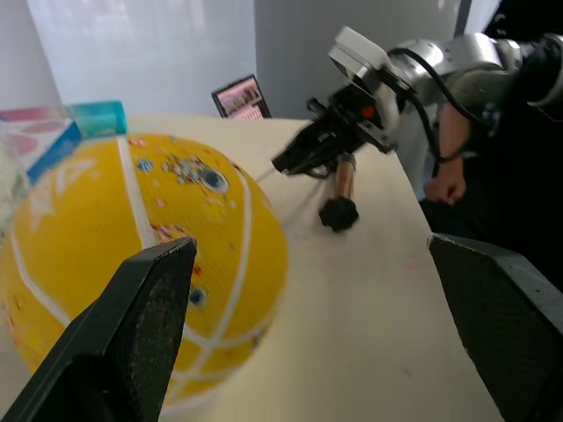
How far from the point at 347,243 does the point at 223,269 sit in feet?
0.767

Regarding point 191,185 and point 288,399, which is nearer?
point 191,185

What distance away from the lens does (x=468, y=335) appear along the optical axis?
0.274 feet

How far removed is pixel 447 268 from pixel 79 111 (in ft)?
2.325

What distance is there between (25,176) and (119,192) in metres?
0.282

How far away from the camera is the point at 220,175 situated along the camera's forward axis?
0.609 feet

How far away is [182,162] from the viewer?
0.179 meters

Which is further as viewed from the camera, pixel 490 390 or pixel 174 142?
pixel 174 142

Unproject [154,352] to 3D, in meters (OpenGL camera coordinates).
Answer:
(-0.026, -0.029, -0.071)

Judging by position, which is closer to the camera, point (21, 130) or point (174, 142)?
point (174, 142)

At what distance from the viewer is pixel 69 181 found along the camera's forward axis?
16.3 centimetres

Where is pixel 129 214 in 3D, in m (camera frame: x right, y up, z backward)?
(-0.070, -0.001, -0.156)

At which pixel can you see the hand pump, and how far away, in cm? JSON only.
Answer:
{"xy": [342, 183], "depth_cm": 41.8}

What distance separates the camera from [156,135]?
0.638ft

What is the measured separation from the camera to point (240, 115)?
1003mm

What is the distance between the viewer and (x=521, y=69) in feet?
1.115

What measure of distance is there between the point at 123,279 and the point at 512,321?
0.078 meters

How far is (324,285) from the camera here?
0.325 metres
